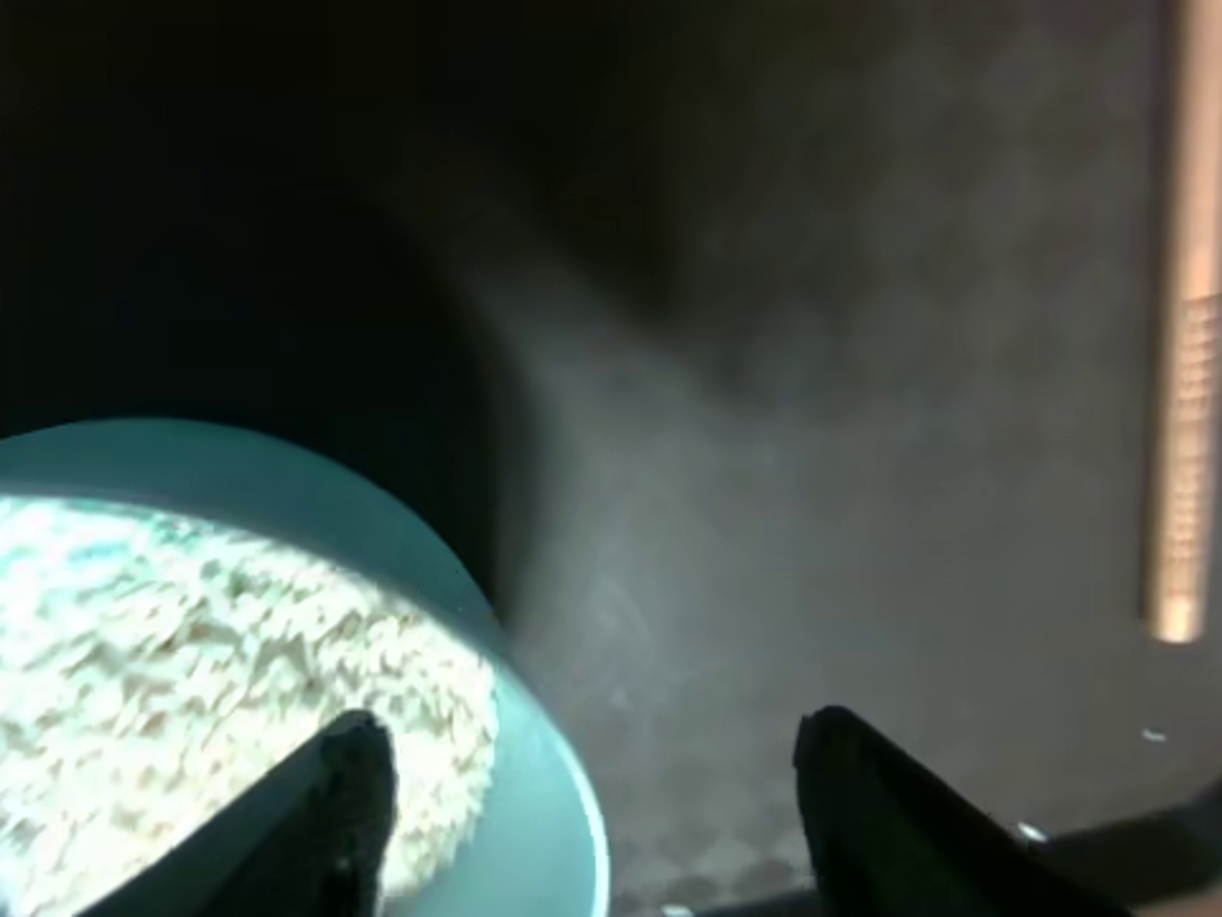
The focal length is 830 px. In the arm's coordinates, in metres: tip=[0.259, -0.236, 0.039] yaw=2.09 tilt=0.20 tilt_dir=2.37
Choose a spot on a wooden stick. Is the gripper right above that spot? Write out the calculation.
Wooden stick: at (1210, 75)
Going straight down, the gripper lands at: (525, 556)
Offset right in the image ≈ 0.101 m
Offset up in the image ≈ 0.075 m
Image right, in the arm's axes = (cos(yaw), sin(yaw)) = (cos(2.09), sin(2.09)) = (-0.496, 0.868)
Image up, in the arm's axes = (-sin(yaw), cos(yaw)) = (-0.868, -0.496)
Move = offset right × image right + offset up × image up = 0.101 × (-0.496, 0.868) + 0.075 × (-0.868, -0.496) = (-0.115, 0.050) m
New position = tip + move = (0.259, -0.236) + (-0.115, 0.050) = (0.144, -0.186) m
Distance to move = √((-0.115)² + 0.050²) = 0.125 m
Lined up (within 0.02 m)? 0.125 ≥ 0.02, so no
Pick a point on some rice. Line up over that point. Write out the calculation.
Rice: at (113, 650)
Going straight down, the gripper lands at: (525, 556)
Offset right in the image ≈ -0.064 m
Offset up in the image ≈ -0.009 m
Image right, in the arm's axes = (cos(yaw), sin(yaw)) = (cos(2.09), sin(2.09)) = (-0.496, 0.868)
Image up, in the arm's axes = (-sin(yaw), cos(yaw)) = (-0.868, -0.496)
Move = offset right × image right + offset up × image up = -0.064 × (-0.496, 0.868) + (-0.009) × (-0.868, -0.496) = (0.040, -0.051) m
New position = tip + move = (0.259, -0.236) + (0.040, -0.051) = (0.299, -0.287) m
Distance to move = √(0.040² + (-0.051)²) = 0.065 m
Already lined up (within 0.02 m)? 0.065 ≥ 0.02, so no
